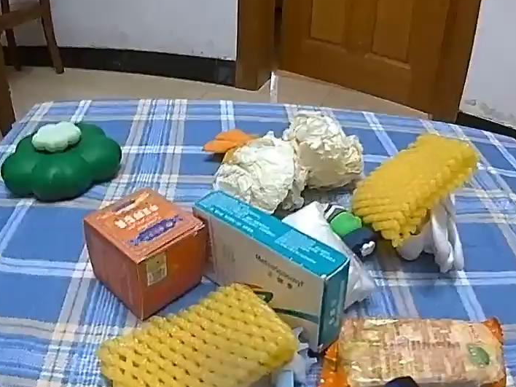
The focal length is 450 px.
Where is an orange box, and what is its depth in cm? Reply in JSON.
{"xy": [143, 247], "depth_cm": 21.4}
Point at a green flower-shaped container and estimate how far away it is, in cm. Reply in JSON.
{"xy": [61, 165], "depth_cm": 31.5}
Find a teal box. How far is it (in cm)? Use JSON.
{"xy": [276, 270], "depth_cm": 20.2}
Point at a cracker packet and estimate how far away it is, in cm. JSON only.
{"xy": [415, 359], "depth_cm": 19.0}
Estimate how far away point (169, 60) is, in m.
2.007
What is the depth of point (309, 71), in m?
2.032
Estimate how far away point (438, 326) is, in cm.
20.1
